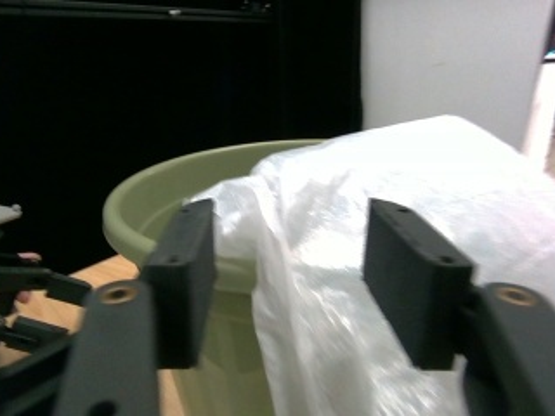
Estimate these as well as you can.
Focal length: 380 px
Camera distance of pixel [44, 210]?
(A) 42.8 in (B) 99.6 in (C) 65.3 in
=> A
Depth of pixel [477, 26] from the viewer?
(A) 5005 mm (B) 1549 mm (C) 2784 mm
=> B
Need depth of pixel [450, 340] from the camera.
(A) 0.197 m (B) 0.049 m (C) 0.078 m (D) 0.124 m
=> C
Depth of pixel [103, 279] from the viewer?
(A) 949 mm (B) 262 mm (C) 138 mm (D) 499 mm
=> D
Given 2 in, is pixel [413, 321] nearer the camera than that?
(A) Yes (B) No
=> B
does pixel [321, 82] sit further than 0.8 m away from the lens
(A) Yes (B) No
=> A
